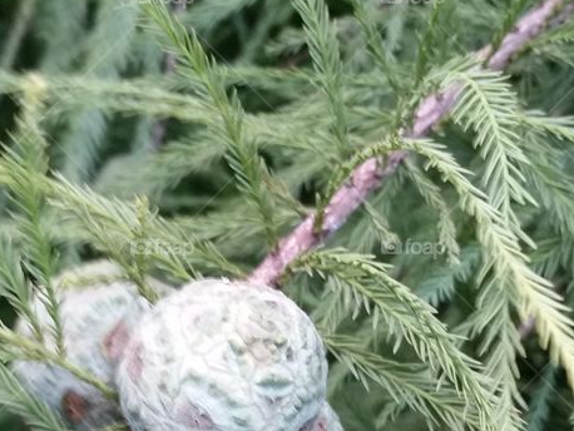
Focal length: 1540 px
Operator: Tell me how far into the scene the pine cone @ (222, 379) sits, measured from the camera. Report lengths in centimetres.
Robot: 17.7 centimetres
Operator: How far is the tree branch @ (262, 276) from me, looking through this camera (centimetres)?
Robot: 20.6 centimetres
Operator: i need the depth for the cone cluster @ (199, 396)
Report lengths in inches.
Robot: 7.0 inches
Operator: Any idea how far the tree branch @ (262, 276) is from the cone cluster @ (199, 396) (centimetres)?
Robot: 3.4 centimetres
